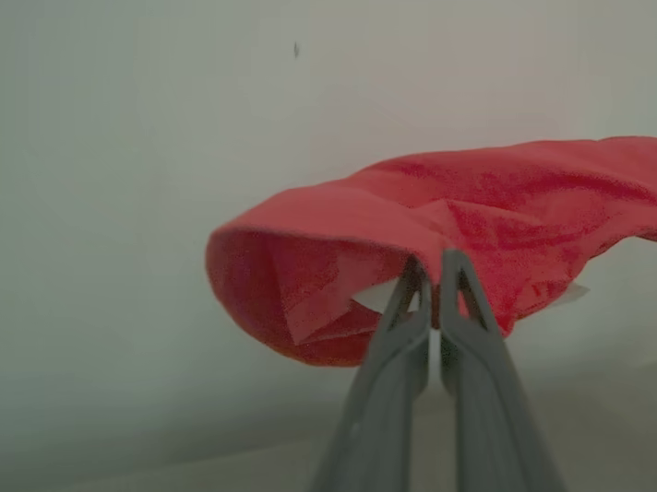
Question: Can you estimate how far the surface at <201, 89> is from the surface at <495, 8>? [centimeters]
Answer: About 21.8 cm.

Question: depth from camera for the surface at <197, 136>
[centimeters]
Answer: About 30.8 cm.

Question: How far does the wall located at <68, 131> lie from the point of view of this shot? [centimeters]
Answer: About 29.3 cm.

